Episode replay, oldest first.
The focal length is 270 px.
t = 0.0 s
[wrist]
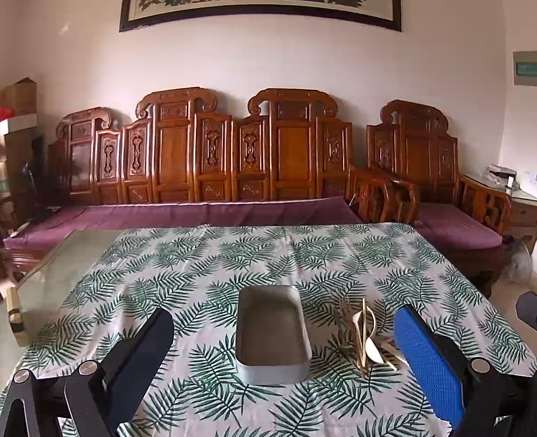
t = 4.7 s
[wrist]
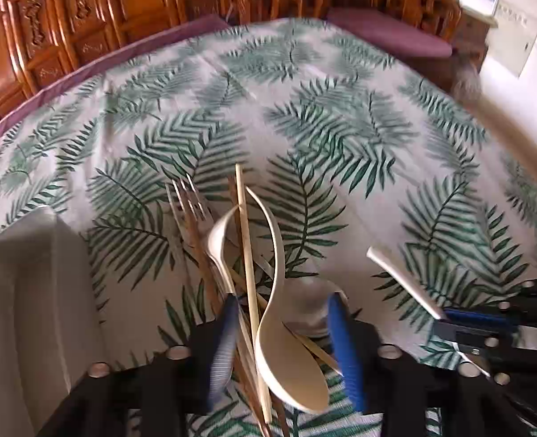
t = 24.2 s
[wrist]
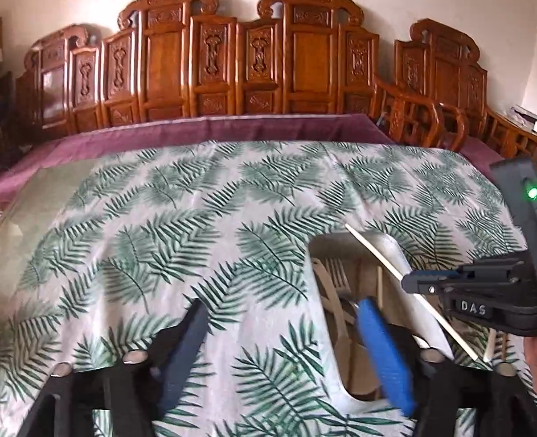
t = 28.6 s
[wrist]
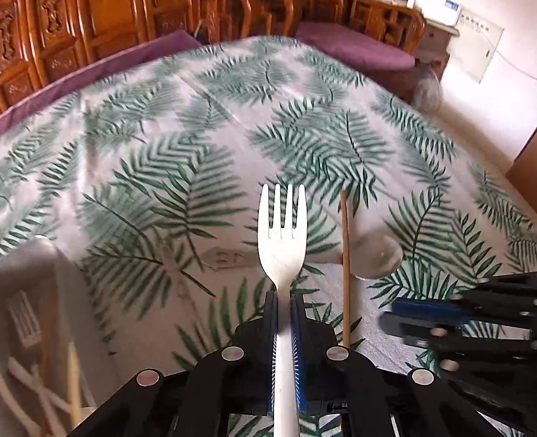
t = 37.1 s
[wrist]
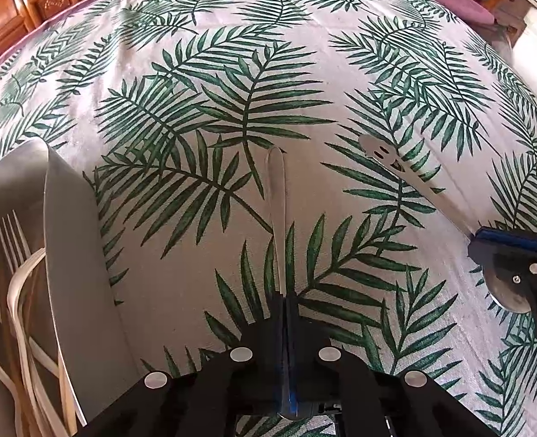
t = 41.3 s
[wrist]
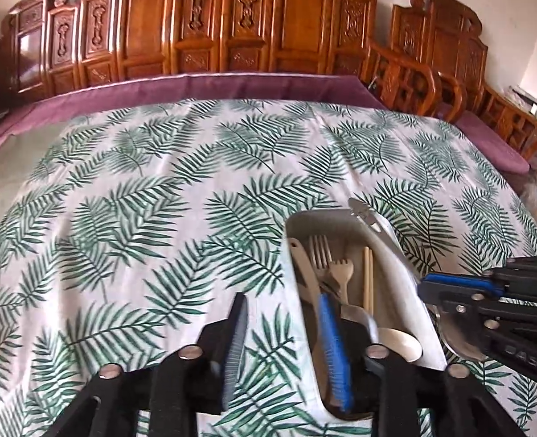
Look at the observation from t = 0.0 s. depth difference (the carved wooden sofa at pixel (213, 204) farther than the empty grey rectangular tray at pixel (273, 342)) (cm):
102.6
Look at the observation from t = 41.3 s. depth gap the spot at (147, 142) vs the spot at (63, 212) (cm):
13.0
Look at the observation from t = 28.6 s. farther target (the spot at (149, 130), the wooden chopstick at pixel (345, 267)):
spot at (149, 130)
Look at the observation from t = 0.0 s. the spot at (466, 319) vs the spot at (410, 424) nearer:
spot at (410, 424)
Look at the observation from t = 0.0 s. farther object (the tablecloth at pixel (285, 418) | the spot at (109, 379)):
tablecloth at pixel (285, 418)
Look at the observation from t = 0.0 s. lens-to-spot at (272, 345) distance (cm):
47.1
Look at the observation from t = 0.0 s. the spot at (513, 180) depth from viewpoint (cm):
138.8
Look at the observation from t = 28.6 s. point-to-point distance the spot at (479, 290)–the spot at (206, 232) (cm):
22.0
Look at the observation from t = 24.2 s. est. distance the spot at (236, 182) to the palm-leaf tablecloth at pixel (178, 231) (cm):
16.8
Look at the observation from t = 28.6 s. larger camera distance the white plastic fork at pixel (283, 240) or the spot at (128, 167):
spot at (128, 167)
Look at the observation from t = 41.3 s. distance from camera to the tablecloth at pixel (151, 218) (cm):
33.6
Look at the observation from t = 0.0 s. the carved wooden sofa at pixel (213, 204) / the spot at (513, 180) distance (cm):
208.9
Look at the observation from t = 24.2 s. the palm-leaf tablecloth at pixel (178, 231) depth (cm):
41.6
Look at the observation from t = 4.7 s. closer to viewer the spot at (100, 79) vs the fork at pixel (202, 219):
fork at pixel (202, 219)
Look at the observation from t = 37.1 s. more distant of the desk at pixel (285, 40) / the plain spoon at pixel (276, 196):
desk
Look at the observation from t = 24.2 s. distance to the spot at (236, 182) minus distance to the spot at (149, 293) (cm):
21.0
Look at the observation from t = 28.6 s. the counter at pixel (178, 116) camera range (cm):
33.8
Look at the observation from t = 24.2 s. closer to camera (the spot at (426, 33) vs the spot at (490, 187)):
spot at (490, 187)
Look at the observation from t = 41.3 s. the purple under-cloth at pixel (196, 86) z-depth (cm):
93.3
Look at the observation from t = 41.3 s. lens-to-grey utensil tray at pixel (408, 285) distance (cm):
24.6
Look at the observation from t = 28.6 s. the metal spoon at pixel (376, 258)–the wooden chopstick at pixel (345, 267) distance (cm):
3.2
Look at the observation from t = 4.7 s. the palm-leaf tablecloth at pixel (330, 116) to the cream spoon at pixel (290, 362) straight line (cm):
25.9
